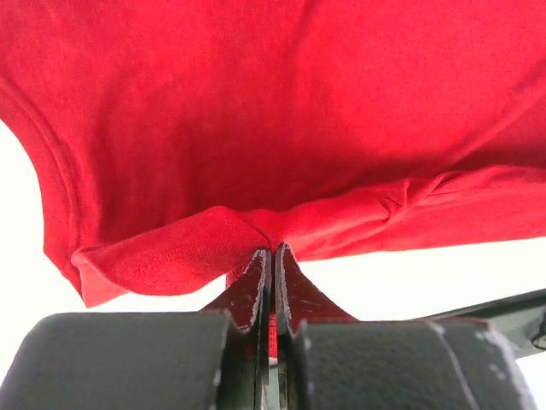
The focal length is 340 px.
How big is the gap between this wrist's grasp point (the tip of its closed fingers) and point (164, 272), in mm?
55

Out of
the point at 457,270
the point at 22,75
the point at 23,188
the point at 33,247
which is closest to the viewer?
the point at 22,75

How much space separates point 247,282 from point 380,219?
0.224 metres

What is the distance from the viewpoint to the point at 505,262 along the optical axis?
40.4 cm

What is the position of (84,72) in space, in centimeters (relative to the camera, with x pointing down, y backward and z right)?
(-8.9, -21.9, -12.8)

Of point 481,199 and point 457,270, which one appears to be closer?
point 481,199

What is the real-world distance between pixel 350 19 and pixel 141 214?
21.8cm

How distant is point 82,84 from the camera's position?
8.73 inches

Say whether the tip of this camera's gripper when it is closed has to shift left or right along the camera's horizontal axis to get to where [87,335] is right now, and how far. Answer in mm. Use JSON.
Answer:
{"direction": "left", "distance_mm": 17}

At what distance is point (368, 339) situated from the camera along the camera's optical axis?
0.104 ft

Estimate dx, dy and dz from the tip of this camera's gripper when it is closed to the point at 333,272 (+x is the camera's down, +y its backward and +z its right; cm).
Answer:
(5.1, -20.6, 6.0)

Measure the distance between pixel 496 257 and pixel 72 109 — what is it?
456 millimetres

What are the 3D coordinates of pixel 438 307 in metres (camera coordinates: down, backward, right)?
(0.129, -0.424, 0.205)

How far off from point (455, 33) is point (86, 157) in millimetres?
292

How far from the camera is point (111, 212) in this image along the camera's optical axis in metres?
0.269

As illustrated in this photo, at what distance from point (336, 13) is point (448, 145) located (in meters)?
0.152

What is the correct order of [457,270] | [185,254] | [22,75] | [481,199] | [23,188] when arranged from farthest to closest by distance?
1. [457,270]
2. [481,199]
3. [23,188]
4. [22,75]
5. [185,254]

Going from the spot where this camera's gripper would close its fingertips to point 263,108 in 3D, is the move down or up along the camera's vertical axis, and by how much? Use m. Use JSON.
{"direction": "up", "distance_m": 0.093}

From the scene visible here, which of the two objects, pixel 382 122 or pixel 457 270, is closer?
pixel 382 122

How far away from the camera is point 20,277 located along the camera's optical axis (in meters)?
0.287

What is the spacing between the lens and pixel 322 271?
0.351 meters

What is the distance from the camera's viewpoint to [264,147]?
0.269m

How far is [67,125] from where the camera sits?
0.762 ft

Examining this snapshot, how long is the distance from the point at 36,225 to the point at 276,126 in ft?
0.685

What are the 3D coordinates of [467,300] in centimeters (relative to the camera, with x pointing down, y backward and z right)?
(12.1, -42.8, 24.4)

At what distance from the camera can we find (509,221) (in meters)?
0.331

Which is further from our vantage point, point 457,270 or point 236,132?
point 457,270
